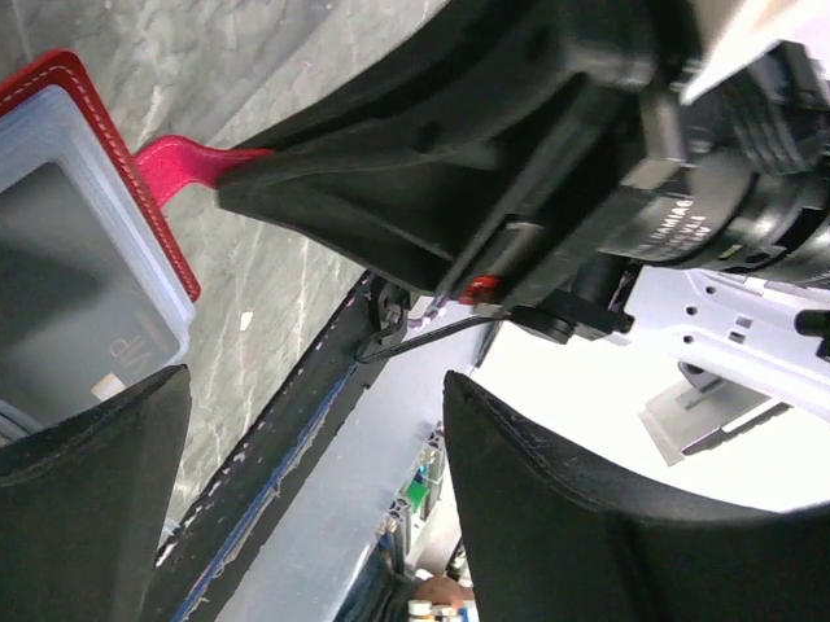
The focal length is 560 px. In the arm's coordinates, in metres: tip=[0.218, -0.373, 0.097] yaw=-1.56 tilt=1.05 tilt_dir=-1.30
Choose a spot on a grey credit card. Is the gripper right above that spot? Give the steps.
Grey credit card: at (12, 310)
Where the gripper would land: (143, 304)
Error right in the image ~ -0.036 m
Error up in the image ~ 0.019 m
Image right, in the arm's axes = (cos(yaw), sin(yaw)) = (cos(-1.56), sin(-1.56)) = (0.011, -1.000)
Image up, in the arm's axes = (-sin(yaw), cos(yaw)) = (1.000, 0.011)
Move = error right * image right + error up * image up = -0.036 * (0.011, -1.000) + 0.019 * (1.000, 0.011) = (0.019, 0.036) m
Target = tip + move = (0.218, -0.373) + (0.019, 0.036) = (0.237, -0.337) m
Distance to move = sqrt(0.019**2 + 0.036**2) = 0.041 m
Lined up (within 0.02 m)? 0.041 >= 0.02, so no
